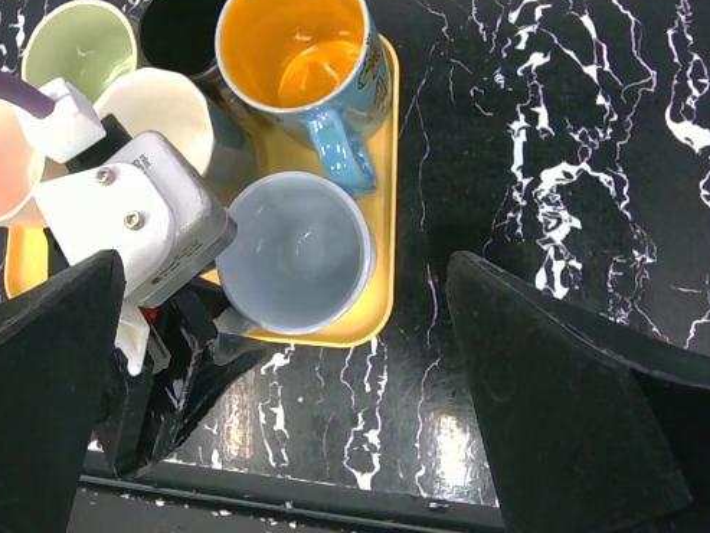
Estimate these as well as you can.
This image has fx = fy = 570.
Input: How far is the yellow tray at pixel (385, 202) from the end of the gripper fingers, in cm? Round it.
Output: Looks like 24 cm.
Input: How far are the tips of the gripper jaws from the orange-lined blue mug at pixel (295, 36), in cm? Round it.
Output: The fingertips are 25 cm from the orange-lined blue mug at pixel (295, 36).
